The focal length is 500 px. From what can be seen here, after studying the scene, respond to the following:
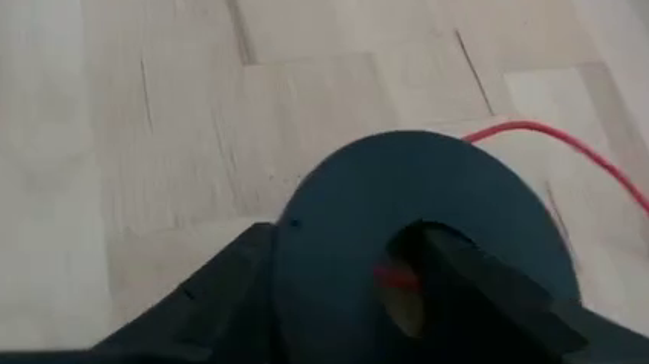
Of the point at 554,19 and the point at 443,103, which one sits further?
the point at 554,19

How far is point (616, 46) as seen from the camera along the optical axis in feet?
0.57

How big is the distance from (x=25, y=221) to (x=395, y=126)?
3.85 inches

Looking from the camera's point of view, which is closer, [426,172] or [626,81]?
[426,172]

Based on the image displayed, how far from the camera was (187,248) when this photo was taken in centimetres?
11.8

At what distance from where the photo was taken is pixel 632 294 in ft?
0.47

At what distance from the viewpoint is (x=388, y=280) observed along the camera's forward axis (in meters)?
0.10

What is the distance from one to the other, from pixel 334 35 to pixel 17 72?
8.7 centimetres

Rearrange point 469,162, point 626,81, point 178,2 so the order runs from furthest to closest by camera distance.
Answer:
point 626,81 > point 178,2 > point 469,162

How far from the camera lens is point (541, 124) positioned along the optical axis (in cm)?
15.4

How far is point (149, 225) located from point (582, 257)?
0.387ft

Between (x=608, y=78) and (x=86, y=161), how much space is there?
16.3 cm

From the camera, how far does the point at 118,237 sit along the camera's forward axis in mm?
115

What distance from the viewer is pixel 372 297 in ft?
0.31

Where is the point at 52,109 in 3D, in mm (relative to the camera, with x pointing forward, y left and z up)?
(120, 68, 18)

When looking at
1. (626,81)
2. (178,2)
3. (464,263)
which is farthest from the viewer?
(626,81)

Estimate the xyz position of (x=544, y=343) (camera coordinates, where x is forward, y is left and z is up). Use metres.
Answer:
(0.063, -0.027, -0.020)

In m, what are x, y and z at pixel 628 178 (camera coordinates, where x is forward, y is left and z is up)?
(0.155, -0.093, 0.001)

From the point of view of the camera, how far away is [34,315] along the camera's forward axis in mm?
106

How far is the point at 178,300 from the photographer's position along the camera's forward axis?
7.0 cm

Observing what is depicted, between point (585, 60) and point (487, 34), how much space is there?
0.04m

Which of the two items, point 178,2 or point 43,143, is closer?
point 43,143

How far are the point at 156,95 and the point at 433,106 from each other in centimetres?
7.9
